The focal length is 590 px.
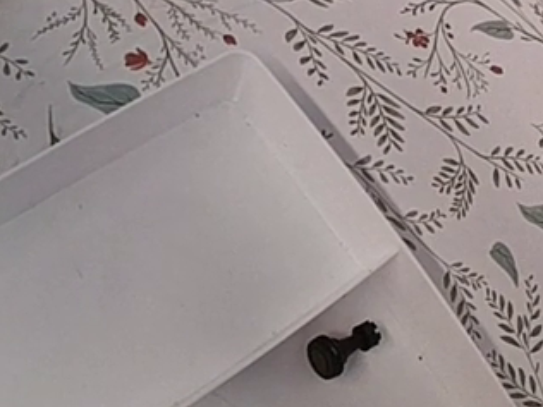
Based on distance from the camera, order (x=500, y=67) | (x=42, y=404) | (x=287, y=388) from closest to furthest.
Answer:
(x=42, y=404)
(x=287, y=388)
(x=500, y=67)

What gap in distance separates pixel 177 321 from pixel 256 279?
0.036m

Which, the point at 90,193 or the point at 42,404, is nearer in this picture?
the point at 42,404

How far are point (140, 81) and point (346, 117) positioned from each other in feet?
0.322

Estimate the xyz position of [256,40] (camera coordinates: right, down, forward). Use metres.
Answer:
(-0.006, -0.080, 0.281)

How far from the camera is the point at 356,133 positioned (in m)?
0.274

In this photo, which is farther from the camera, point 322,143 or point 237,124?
point 237,124

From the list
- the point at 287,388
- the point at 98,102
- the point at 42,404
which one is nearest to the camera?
the point at 42,404

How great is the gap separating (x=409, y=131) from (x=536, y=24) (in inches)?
5.62

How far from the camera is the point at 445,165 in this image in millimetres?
281

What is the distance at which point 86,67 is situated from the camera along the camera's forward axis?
25.3cm

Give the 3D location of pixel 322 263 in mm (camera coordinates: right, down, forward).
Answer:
(21, 25, 244)

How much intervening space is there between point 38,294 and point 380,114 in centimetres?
17.8

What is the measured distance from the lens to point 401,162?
0.275m

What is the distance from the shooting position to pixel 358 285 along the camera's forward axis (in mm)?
244

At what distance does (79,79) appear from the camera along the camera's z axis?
250 mm

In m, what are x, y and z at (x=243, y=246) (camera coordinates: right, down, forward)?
(-0.012, 0.017, 0.239)

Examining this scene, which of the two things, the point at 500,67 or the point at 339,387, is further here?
the point at 500,67

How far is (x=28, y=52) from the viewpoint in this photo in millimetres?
249

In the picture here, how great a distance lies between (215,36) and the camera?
10.87 inches

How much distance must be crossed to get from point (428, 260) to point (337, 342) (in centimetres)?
6.4

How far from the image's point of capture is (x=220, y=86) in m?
0.249

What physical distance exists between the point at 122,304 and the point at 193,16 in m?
0.146
